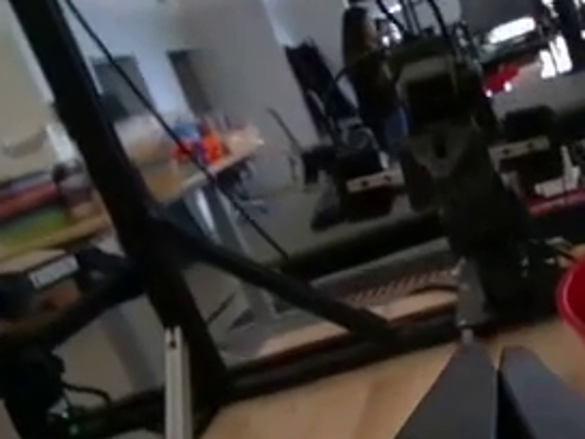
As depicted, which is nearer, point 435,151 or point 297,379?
point 435,151

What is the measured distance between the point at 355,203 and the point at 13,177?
1819 millimetres

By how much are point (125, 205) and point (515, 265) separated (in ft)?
1.35

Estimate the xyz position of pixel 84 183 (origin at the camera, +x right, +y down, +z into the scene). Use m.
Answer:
(-0.598, -0.101, 2.222)

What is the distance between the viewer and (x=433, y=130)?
1.903ft

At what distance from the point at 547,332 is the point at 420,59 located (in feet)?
0.97

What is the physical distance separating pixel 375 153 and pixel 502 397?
0.53m

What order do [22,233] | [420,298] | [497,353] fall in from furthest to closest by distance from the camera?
[22,233] → [420,298] → [497,353]

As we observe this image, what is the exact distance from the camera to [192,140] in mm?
2696

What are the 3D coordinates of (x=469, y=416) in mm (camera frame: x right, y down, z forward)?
(20, 22, 75)

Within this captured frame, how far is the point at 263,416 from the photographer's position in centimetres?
75.2

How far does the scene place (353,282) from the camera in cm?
107.9

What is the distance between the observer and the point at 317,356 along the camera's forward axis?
0.80m

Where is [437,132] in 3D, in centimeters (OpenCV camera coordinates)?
(12.1, -7.2, 57.3)

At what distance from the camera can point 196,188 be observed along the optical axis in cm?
262.8

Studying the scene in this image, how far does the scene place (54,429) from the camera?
0.90 m

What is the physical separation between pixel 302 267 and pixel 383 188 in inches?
19.87

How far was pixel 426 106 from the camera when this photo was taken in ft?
1.92

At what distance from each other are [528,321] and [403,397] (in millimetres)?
159

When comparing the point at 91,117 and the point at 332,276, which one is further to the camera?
the point at 332,276

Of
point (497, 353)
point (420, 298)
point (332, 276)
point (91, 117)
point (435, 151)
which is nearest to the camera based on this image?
point (435, 151)

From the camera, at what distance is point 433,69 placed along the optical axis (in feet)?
1.90

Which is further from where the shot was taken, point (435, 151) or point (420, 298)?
point (420, 298)
